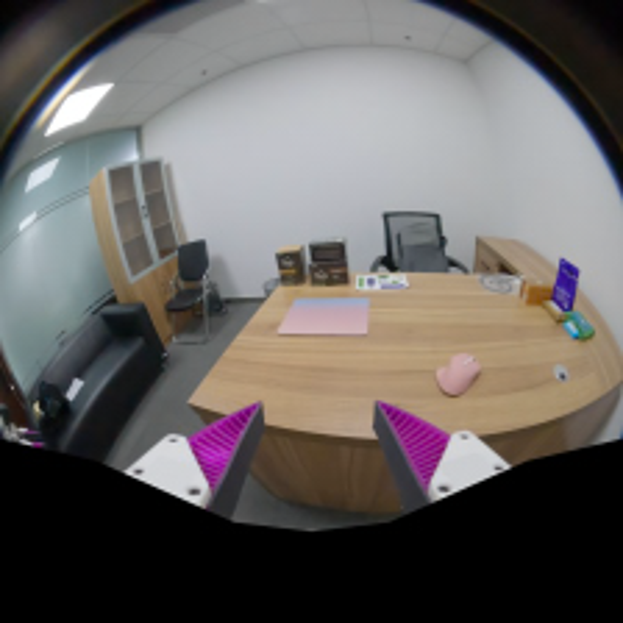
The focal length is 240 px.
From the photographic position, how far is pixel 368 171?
1.706 meters

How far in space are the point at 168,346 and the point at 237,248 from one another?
1.214 m

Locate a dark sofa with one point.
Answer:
[84,376]

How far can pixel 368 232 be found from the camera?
1982 mm

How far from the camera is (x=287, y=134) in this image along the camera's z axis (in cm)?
166.8

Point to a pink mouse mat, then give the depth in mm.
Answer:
(326, 321), 722 mm

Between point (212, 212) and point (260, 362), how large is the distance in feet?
7.047

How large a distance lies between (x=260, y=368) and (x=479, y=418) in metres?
0.511

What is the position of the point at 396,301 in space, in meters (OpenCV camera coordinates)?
(0.278, -0.030, 0.771)

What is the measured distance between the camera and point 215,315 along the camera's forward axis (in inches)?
99.23

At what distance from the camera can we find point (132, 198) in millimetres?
1562

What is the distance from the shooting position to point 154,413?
1.327m

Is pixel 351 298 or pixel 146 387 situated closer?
pixel 351 298

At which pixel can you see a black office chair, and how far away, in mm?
(418, 246), 1410 mm

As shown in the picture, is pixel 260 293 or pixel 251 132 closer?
pixel 251 132

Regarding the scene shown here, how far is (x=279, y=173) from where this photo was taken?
1.882m

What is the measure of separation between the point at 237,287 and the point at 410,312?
2.226 metres

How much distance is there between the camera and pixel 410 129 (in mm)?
1407

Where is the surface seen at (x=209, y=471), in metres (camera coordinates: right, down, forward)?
(-0.042, 0.066, 0.077)

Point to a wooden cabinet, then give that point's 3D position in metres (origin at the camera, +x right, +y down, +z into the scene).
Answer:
(137, 229), at (-1.590, -0.742, 1.695)

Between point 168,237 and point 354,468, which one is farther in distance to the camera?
point 168,237

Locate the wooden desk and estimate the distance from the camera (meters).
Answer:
[335, 376], 0.525 meters
